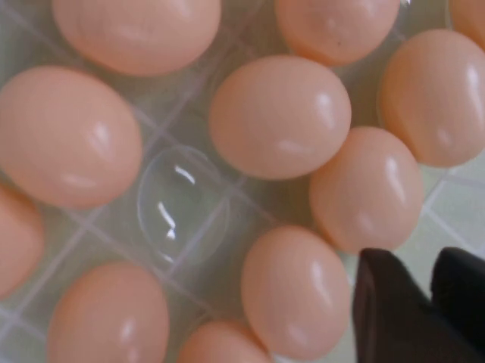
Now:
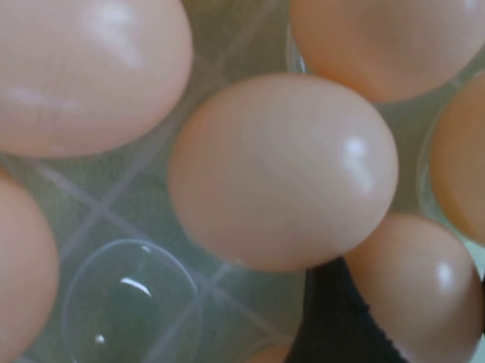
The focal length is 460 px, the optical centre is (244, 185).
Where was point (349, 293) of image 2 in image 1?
on the gripper
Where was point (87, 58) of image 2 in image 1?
[167, 13]
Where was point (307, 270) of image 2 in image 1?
on the gripper
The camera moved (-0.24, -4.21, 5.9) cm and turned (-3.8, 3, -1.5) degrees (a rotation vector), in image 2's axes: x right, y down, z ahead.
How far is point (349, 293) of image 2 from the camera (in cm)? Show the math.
In image 1: it moves with the camera, so can't triangulate
Estimated depth ≈ 9.3 cm
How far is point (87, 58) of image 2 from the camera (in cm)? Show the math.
In image 1: (167, 13)
Lens distortion: small
Without the rotation = (167, 13) rotated by (3.8, -3, 1.5) degrees = (145, -27)
Disparity in y = -27 - 58 = -85 px
Pixels from centre = -27 - 185 = -212 px
Depth = (focal length · move down - pixels from centre · move ahead) / disparity = (460 · (-4.21) - (-212) · 5.9) / (-85) = (-1936.6 - (-1250.8)) / (-85) = -685.8 / (-85) = 8.1 cm
